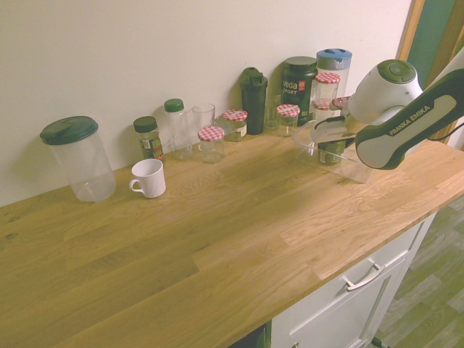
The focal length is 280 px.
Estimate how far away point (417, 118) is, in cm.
44.9
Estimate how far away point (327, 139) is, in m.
0.740
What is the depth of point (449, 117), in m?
0.414
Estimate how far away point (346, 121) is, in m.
0.674
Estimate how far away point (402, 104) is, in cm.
55.8
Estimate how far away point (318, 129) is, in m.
0.706
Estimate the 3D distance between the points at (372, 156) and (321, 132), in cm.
17.5
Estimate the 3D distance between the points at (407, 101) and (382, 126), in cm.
9.4
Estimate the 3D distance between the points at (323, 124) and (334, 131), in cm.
3.8
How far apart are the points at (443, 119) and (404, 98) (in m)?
0.140
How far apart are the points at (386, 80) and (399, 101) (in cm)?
5.4
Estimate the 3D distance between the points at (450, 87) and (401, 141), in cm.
11.6
